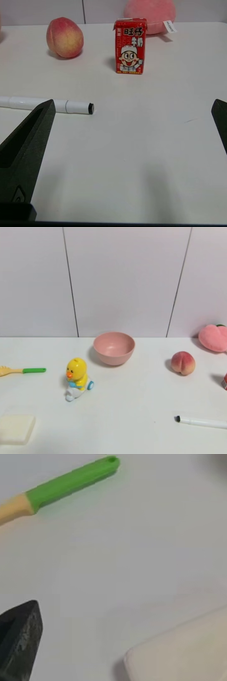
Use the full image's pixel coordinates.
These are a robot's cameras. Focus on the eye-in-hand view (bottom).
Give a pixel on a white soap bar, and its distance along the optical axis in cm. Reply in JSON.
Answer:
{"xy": [210, 671], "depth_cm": 24.3}

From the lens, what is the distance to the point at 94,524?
360 mm

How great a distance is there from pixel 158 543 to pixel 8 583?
0.112 m

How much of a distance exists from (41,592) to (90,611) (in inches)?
1.65

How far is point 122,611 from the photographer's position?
1.019 ft

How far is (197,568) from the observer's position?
12.38 inches

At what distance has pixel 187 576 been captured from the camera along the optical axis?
31.3 cm

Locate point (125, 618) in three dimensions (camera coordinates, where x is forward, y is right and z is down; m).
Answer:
(0.307, 0.009, 0.033)

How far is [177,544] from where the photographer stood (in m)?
0.330

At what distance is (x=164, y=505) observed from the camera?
353 millimetres

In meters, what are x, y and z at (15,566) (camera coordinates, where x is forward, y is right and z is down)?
(0.357, -0.070, 0.001)

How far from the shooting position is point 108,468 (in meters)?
0.375

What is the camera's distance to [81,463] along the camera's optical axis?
402 mm
